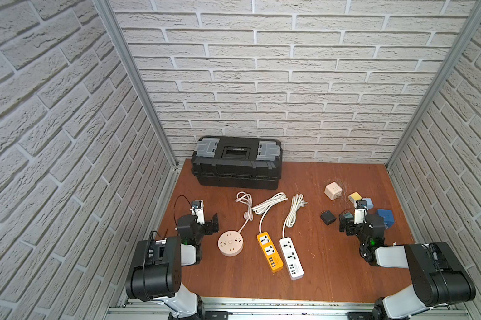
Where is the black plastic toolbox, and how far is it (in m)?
(234, 162), 1.000 m
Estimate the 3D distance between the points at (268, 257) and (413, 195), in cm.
75.6
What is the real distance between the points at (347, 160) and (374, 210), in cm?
34.3
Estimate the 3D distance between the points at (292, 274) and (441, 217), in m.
0.630
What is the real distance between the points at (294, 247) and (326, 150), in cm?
56.8
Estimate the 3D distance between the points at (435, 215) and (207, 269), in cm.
94.2
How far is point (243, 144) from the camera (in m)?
1.067
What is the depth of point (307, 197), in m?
1.089
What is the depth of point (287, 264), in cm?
86.1
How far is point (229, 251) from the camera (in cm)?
89.3
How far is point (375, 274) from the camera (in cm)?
87.0
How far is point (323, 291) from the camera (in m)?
0.829
